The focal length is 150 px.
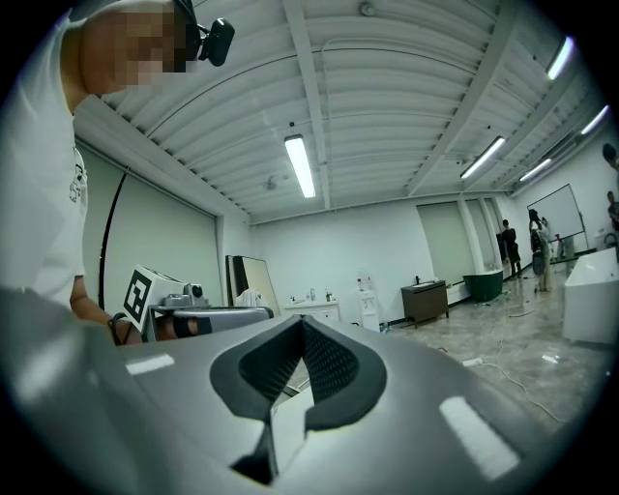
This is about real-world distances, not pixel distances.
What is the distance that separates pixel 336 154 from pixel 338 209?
5.332 ft

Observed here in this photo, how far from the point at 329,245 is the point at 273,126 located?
2.559 meters

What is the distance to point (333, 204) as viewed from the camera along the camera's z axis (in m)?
3.384

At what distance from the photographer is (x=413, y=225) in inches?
122.13

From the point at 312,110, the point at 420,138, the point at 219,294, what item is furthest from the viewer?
the point at 219,294

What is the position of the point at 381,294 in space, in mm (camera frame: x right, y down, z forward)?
(1648, 1055, 2905)

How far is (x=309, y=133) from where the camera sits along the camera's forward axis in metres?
1.605

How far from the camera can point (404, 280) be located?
2.872 metres

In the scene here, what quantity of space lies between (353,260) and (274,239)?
199.8cm

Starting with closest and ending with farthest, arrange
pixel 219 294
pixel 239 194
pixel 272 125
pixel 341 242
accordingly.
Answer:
1. pixel 272 125
2. pixel 219 294
3. pixel 239 194
4. pixel 341 242

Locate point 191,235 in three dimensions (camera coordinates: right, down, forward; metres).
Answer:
(-1.895, -0.179, 2.039)

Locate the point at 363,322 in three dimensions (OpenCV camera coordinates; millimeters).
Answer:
(1105, 1480, 2542)

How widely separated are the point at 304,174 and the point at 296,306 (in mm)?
2351

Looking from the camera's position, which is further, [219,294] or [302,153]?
[219,294]

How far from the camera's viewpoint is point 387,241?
10.271ft

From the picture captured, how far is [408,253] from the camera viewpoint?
117.40 inches

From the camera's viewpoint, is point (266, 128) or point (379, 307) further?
point (379, 307)

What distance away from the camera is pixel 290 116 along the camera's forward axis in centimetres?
133.4

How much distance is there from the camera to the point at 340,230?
11.095ft

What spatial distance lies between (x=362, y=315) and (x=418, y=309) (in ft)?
3.692

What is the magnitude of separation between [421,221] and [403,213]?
515 millimetres

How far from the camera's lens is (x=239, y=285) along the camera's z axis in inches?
102.29

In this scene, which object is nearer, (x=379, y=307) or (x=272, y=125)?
(x=272, y=125)
